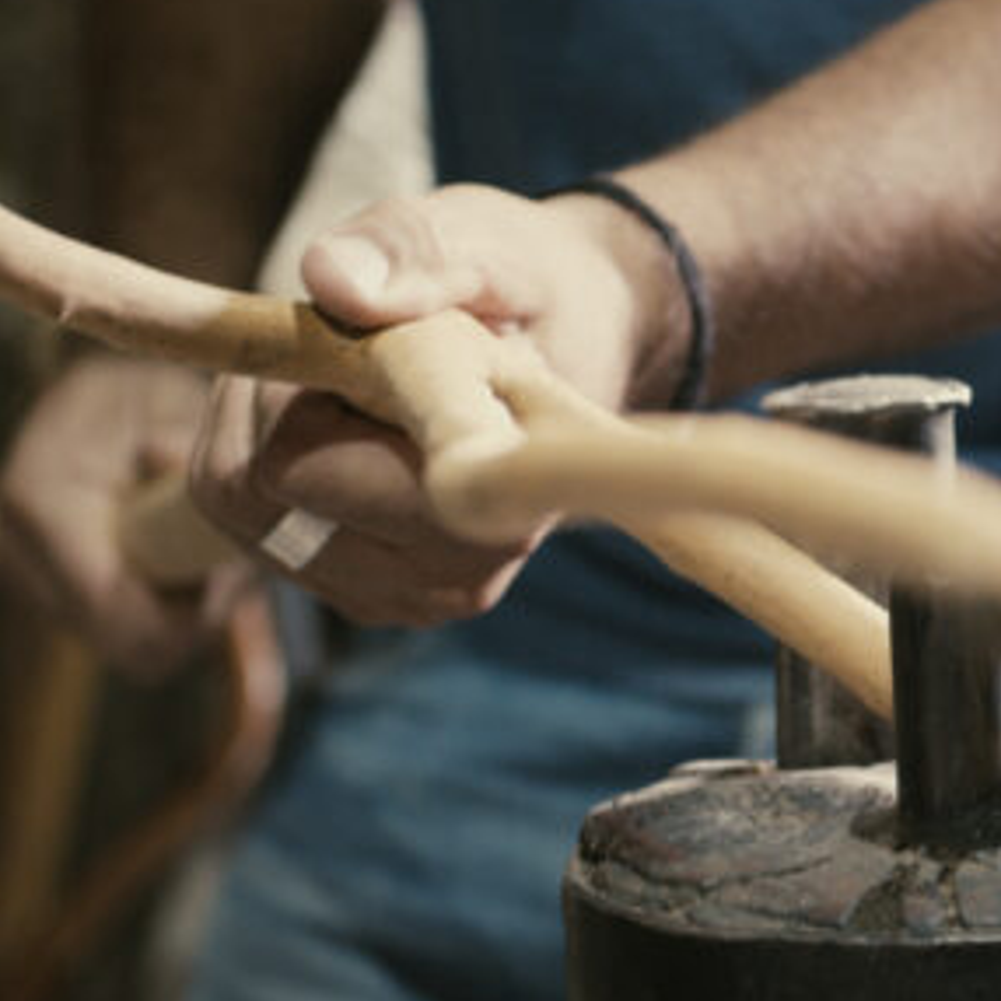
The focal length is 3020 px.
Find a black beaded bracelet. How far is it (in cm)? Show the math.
Position in the image: (684, 278)
Endpoints: (610, 176), (705, 404)
Apparent size = √((705 − 610)² + (404 − 176)²) = 247 px
Physical size ≈ 6.3 cm
Distance = focal length × physical size / apparent size = 3020 × 6.3 / 247 = 77.0 cm
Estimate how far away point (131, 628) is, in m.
0.980
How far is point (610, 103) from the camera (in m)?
1.071
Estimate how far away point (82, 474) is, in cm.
103.8
